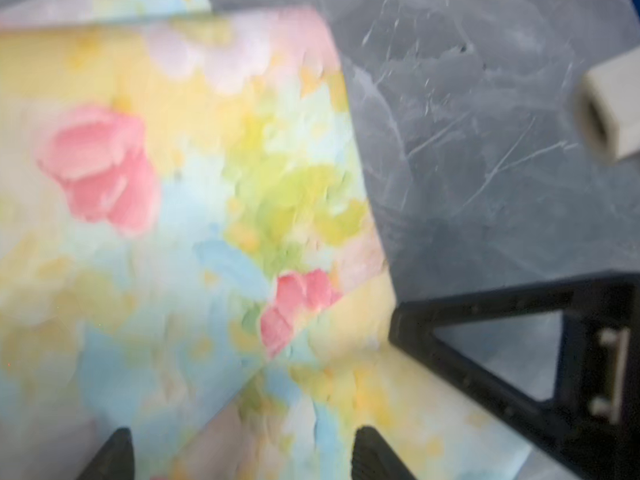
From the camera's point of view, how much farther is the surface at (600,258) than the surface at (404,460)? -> Something like 13.5 cm.
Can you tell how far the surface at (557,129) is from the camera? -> Roughly 31.3 cm from the viewpoint.
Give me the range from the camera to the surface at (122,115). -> Depth: 10.2 cm.
